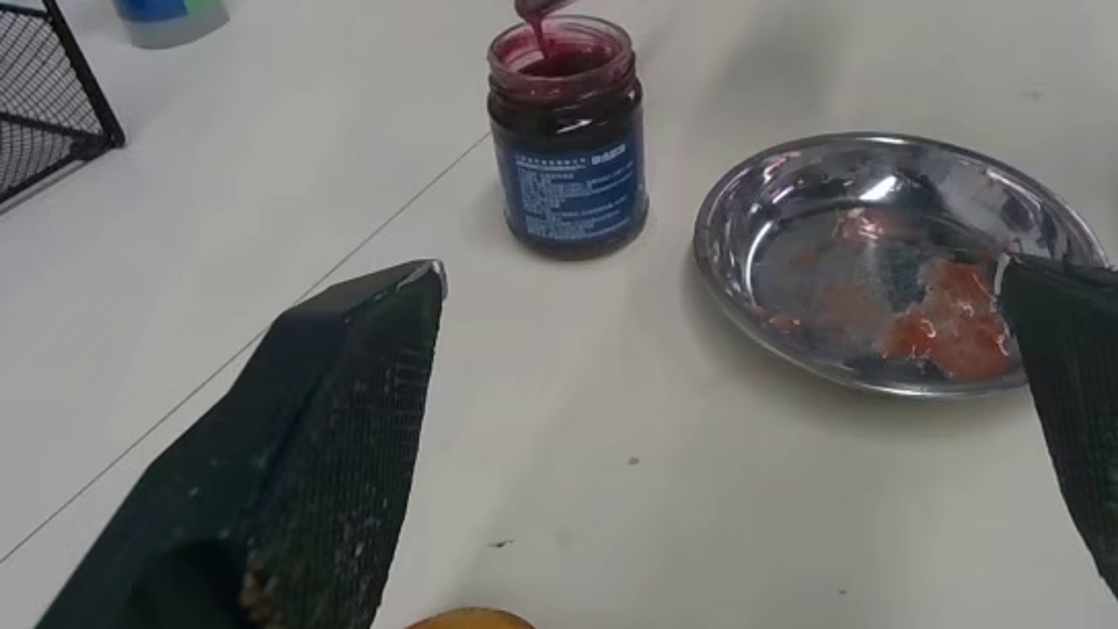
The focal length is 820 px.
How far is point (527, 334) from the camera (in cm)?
28.4
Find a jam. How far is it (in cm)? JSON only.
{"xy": [564, 93], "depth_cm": 27.0}
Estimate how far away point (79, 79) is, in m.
0.367
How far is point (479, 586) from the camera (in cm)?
21.3
